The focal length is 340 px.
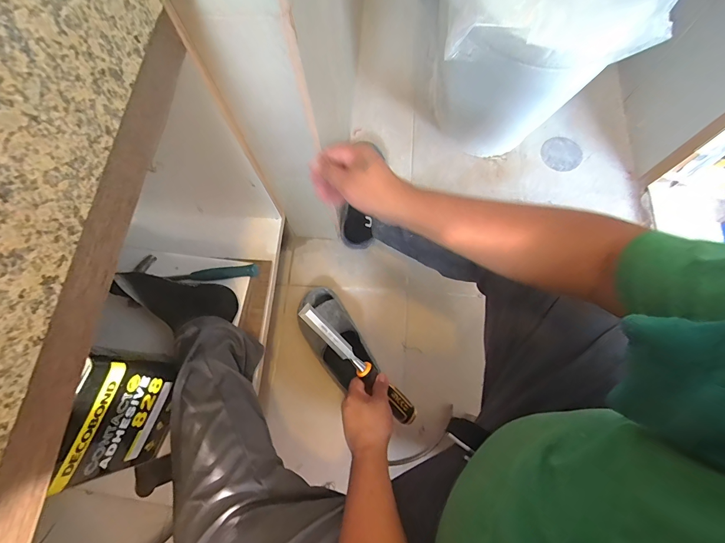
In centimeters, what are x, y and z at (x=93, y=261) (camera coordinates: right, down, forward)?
(-21.8, -0.8, 27.8)

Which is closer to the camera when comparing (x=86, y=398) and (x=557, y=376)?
(x=86, y=398)

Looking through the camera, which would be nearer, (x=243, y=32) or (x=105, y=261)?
(x=105, y=261)

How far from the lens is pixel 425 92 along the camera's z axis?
1.022 meters

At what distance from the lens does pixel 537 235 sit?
1.139ft

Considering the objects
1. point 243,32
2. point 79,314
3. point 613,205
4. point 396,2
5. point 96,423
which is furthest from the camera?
point 396,2

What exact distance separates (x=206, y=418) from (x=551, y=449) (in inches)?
17.43

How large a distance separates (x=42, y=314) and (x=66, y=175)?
3.45 inches

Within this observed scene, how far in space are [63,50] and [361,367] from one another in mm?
487

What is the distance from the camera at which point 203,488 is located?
44.1 centimetres

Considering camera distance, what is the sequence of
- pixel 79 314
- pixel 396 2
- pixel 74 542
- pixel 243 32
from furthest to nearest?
pixel 396 2 → pixel 74 542 → pixel 243 32 → pixel 79 314

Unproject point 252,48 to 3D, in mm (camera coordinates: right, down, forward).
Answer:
(-126, -255, 392)

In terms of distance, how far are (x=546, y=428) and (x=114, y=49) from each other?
1.635ft

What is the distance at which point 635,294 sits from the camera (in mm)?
292

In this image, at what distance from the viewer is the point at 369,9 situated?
43.28 inches

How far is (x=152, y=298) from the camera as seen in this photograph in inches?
23.48

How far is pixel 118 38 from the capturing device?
9.84 inches

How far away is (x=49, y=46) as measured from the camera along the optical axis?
20.1cm

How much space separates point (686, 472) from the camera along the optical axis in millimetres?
204

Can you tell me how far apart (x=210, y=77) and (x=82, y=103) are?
0.249 metres

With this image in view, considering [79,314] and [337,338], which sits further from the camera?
[337,338]

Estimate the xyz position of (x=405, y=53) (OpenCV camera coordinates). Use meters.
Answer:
(0.133, -0.680, 1.071)

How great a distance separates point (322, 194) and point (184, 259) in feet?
1.332
